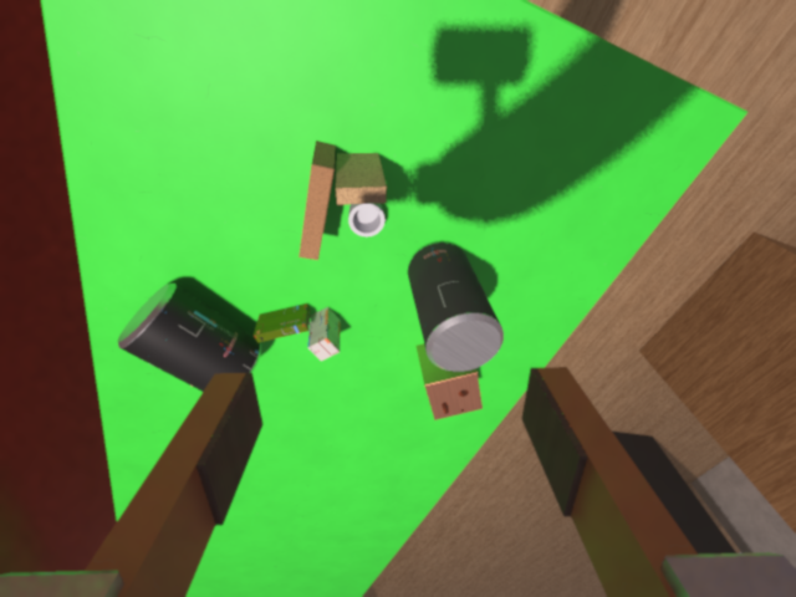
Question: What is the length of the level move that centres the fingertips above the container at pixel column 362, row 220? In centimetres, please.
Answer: 6.3 centimeters.

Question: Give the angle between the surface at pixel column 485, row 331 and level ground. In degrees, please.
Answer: 0°.

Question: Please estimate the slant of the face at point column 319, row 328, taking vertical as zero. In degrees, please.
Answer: 0°.

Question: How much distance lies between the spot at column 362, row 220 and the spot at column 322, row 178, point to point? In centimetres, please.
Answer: 9.0 centimeters.

